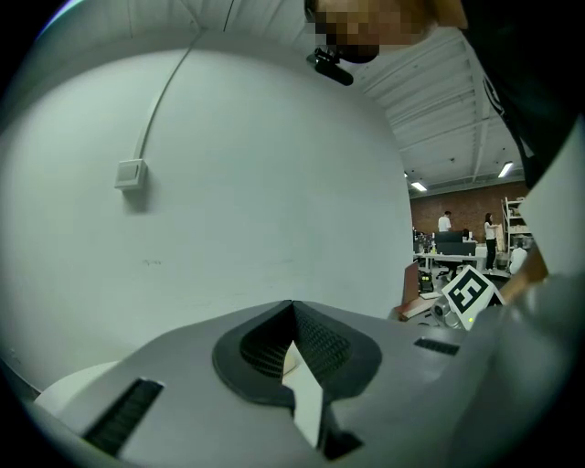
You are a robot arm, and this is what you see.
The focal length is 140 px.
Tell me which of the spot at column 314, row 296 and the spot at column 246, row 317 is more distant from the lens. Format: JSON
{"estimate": "spot at column 314, row 296"}

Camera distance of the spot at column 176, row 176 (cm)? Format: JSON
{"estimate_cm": 33.6}

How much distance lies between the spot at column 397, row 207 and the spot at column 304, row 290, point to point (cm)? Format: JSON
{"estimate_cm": 103.8}

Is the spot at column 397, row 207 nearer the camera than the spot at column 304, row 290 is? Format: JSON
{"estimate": false}

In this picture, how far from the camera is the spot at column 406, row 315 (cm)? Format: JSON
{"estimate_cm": 75.7}

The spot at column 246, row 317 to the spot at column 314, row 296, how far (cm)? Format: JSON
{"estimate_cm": 53.5}

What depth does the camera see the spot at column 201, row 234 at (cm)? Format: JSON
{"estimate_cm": 37.2}

